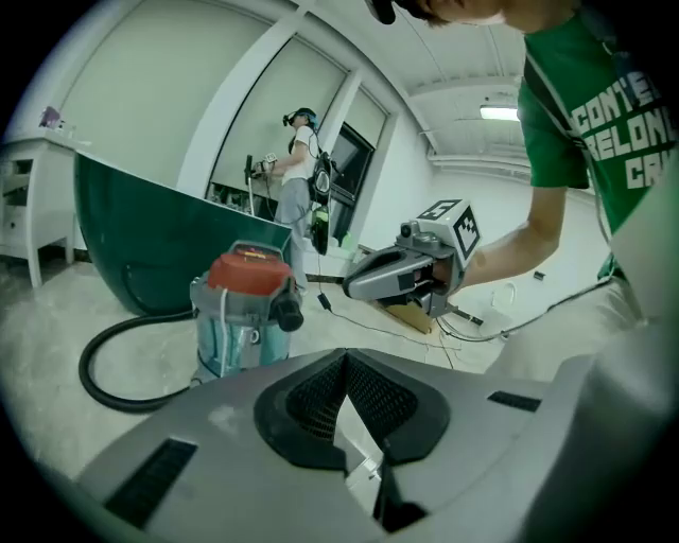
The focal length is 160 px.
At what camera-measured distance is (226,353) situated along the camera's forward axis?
11.73 inches

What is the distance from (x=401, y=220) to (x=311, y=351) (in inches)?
90.94

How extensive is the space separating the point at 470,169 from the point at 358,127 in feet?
7.004

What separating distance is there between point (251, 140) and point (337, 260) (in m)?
1.491

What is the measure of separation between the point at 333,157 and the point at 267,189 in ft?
2.857

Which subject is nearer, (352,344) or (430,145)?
(352,344)

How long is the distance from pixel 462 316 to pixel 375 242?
189.2 centimetres

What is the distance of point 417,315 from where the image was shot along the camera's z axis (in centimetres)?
132.2

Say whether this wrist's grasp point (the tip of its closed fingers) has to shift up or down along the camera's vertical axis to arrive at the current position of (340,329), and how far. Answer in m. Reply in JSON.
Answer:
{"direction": "down", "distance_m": 0.321}

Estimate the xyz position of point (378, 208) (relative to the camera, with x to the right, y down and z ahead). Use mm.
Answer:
(471, -817, 1970)

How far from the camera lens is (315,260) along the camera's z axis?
1.681 m

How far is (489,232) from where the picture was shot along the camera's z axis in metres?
1.967

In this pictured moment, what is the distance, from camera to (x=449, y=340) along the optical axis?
126.7cm

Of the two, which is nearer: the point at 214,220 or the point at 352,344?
the point at 214,220

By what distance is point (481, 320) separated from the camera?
6.606 ft

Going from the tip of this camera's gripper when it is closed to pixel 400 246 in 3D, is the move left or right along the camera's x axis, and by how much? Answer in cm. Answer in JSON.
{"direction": "right", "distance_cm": 7.8}

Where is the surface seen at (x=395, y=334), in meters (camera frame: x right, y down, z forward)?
(0.402, 0.478, 1.130)

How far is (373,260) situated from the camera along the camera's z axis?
0.216 metres

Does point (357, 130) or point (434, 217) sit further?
point (357, 130)

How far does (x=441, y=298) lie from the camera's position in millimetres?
190

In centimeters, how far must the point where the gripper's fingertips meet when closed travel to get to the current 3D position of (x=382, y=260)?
13.9

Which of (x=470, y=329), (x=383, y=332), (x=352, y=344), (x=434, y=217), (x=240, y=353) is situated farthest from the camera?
(x=470, y=329)

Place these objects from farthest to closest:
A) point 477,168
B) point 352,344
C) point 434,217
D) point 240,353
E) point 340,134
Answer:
point 477,168 > point 340,134 > point 352,344 > point 240,353 > point 434,217

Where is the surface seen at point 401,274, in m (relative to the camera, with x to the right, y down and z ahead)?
(0.064, 0.003, 0.167)

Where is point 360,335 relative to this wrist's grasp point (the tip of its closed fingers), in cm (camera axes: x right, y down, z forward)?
(11.1, 36.5, 88.4)

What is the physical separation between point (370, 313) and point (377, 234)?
1170 mm

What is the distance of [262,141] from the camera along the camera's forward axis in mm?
1091
